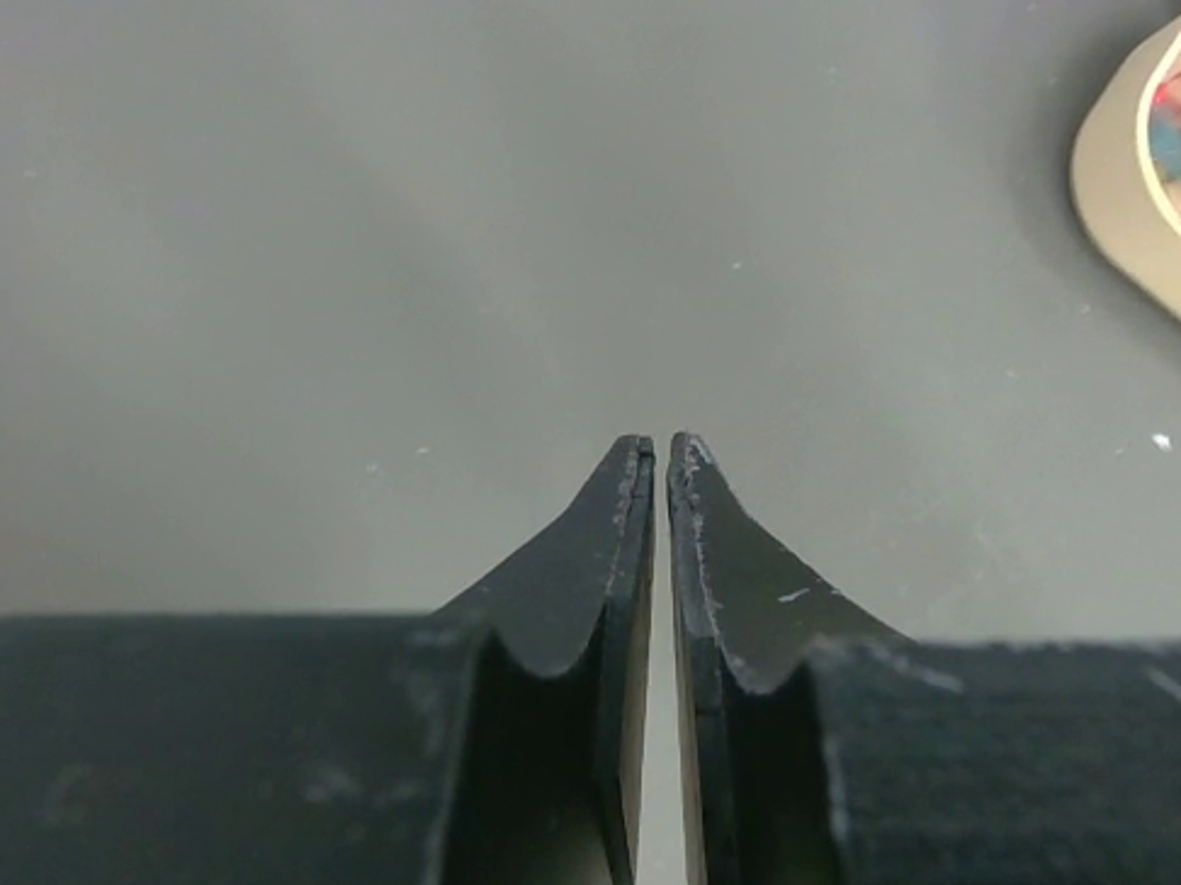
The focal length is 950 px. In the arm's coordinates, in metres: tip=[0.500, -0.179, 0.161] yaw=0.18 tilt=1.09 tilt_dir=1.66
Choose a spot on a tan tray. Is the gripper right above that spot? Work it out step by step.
Tan tray: at (1136, 224)
Spot straight below the gripper: (586, 497)
Offset right in the picture ~ 0.168 m
Offset up in the picture ~ 0.084 m
Picture right, in the arm's axes = (cos(yaw), sin(yaw)) = (cos(0.18), sin(0.18)) = (0.984, 0.179)
Picture up, in the arm's axes = (-sin(yaw), cos(yaw)) = (-0.179, 0.984)
Move = offset right * picture right + offset up * picture up = 0.168 * (0.984, 0.179) + 0.084 * (-0.179, 0.984) = (0.150, 0.113) m
Goal = tip + move = (0.500, -0.179) + (0.150, 0.113) = (0.650, -0.066) m
Distance to move = sqrt(0.150**2 + 0.113**2) = 0.188 m
Lined up (within 0.02 m)? 0.188 >= 0.02, so no
